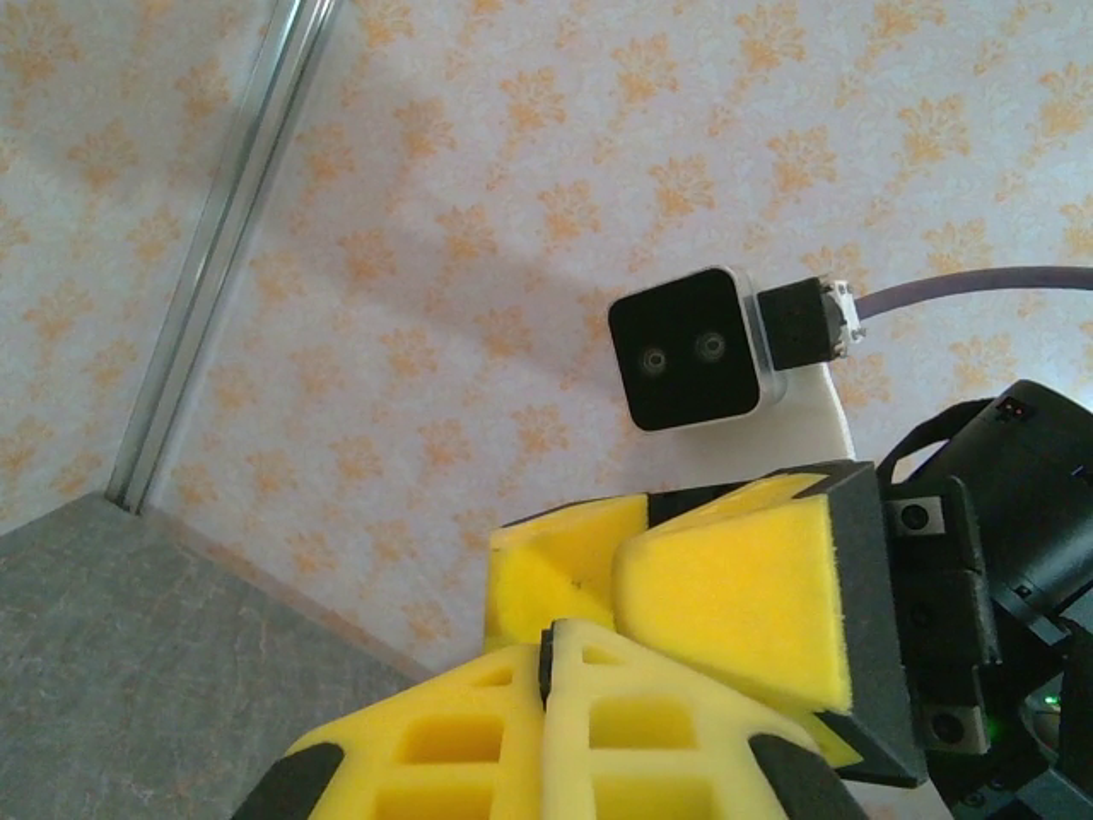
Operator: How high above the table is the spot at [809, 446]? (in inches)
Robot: 18.2 in.
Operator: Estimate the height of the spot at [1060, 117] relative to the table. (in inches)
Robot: 27.5 in.
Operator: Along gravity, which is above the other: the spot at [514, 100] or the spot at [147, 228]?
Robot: The spot at [514, 100].
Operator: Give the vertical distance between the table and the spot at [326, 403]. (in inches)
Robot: 7.5 in.
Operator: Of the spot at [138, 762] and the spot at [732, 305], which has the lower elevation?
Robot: The spot at [138, 762].
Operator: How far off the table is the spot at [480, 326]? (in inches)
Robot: 13.3 in.
